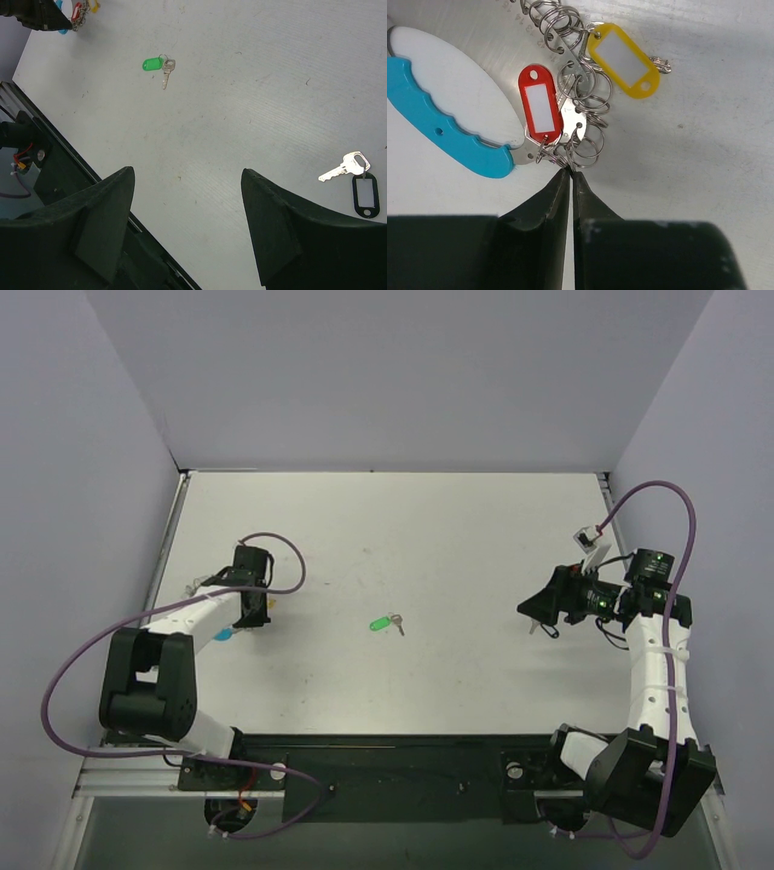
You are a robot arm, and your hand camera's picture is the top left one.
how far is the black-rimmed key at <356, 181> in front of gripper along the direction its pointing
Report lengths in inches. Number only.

2.1

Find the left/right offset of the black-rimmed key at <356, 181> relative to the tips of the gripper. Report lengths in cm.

right by 18.4

